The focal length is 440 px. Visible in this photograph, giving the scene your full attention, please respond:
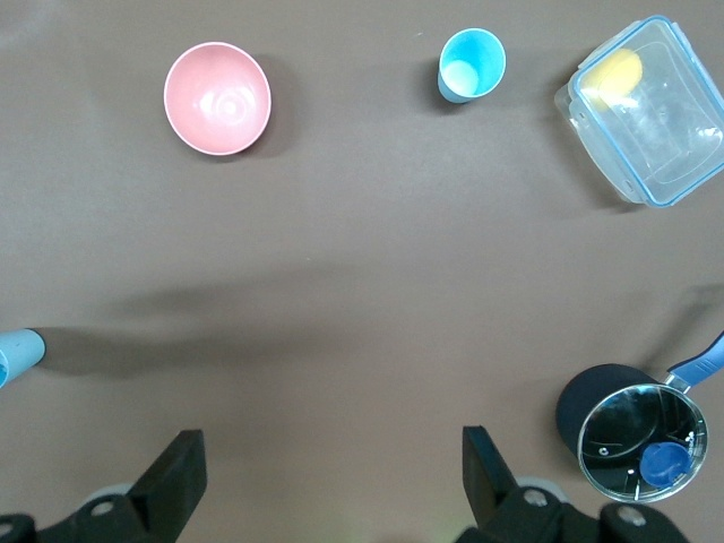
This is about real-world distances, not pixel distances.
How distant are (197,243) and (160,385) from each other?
0.23 meters

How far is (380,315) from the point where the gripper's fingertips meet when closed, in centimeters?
47.6

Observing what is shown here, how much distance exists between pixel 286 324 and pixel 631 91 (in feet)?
1.78

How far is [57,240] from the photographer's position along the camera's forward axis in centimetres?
62.5

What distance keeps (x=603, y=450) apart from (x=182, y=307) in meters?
0.64

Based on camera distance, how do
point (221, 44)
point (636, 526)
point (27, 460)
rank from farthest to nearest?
point (27, 460) → point (221, 44) → point (636, 526)

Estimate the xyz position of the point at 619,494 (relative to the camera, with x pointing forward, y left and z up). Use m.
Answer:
(0.593, -0.348, -0.303)

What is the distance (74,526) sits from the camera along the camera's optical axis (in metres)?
0.10

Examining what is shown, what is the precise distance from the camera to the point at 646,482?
1.841ft

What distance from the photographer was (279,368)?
0.65 m

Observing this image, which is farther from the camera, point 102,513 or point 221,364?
point 221,364

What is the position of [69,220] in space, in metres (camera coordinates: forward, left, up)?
(0.621, 0.422, 0.076)

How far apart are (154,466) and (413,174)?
534 mm

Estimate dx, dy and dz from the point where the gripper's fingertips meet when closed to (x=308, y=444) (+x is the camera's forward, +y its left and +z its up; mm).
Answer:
(511, 77, -204)

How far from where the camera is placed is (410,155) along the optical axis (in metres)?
0.60

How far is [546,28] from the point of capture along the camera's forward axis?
0.57 meters

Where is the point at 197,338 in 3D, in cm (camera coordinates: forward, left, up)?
(64.9, 24.9, -9.7)

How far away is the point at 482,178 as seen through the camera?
1.983 feet

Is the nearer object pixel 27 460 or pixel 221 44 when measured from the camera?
pixel 221 44

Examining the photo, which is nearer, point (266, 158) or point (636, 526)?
point (636, 526)

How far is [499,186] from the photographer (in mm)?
606

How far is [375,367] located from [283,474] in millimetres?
230

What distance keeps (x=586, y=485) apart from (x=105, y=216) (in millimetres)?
834

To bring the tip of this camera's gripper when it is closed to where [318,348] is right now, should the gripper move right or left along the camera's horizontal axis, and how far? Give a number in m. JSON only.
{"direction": "left", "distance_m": 0.058}

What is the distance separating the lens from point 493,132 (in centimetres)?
59.4

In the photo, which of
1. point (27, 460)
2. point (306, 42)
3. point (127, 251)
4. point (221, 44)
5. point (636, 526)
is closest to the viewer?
point (636, 526)

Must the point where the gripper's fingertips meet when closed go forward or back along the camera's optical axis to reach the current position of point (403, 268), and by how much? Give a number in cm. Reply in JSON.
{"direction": "forward", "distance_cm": 46.3}
